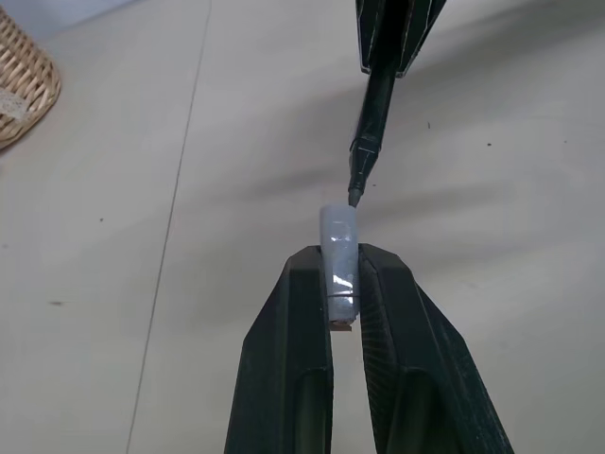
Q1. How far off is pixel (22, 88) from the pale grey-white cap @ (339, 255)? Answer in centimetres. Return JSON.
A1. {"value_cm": 49.2}

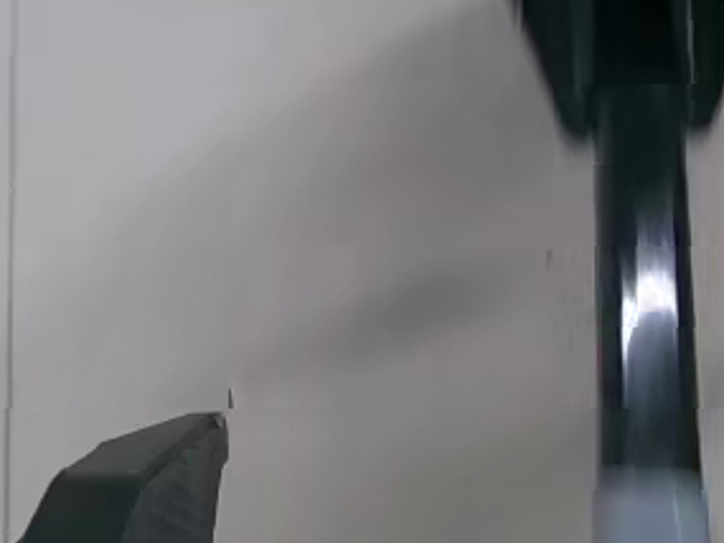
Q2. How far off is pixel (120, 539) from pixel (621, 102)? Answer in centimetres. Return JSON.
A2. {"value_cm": 6.9}

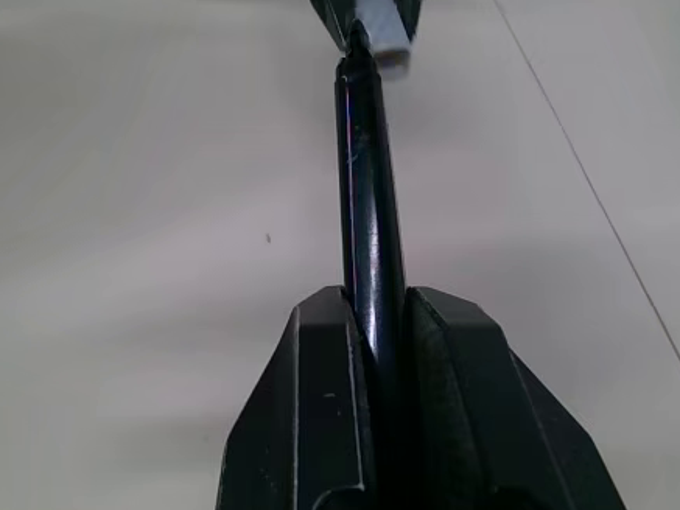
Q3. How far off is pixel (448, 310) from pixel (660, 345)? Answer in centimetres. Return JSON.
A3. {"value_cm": 19.9}

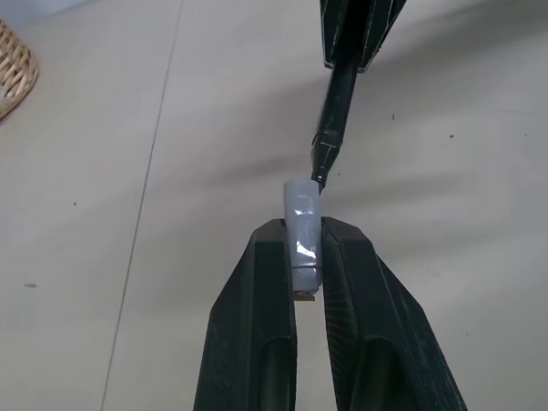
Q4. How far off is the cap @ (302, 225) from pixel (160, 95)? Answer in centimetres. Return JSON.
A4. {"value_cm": 32.3}

